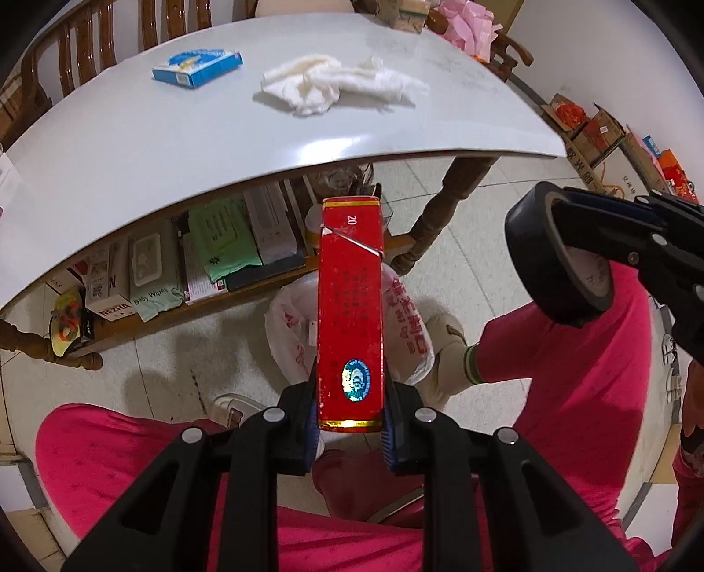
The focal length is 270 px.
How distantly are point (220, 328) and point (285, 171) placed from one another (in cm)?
54.2

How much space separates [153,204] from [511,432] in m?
0.213

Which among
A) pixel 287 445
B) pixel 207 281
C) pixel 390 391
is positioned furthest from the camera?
pixel 207 281

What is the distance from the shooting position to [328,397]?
0.277ft

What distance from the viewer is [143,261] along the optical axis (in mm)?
371

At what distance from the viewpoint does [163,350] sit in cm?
55.3

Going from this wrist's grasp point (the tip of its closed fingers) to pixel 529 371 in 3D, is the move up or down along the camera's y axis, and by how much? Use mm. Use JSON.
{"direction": "down", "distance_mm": 74}

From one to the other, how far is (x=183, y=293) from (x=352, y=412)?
456mm

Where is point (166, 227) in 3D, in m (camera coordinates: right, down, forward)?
(-0.345, -0.129, 0.411)

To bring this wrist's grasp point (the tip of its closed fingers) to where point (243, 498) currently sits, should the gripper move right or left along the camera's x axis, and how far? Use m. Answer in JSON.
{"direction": "left", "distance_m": 0.024}

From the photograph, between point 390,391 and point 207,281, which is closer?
point 390,391

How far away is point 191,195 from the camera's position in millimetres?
139

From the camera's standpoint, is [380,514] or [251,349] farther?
[251,349]

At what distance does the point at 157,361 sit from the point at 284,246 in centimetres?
46.4

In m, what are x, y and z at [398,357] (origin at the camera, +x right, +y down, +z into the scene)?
(0.097, 0.125, 0.526)

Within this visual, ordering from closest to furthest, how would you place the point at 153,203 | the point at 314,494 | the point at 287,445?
the point at 287,445 < the point at 153,203 < the point at 314,494

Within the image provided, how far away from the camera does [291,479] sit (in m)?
0.519

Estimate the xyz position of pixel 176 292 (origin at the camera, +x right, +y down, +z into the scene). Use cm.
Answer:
(-30.2, -0.6, 40.0)

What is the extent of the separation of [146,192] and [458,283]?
2.495 ft

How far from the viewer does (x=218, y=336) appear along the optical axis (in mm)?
592

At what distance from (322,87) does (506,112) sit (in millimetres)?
236

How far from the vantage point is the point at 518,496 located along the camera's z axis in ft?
0.134

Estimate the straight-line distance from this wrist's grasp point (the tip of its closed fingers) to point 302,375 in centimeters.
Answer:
29.8

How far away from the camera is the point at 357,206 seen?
0.324 ft

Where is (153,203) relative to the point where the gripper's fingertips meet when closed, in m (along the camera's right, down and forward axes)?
(-0.126, -0.094, 0.001)

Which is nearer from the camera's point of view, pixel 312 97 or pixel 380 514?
pixel 312 97

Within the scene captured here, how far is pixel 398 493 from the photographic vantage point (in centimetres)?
28.9
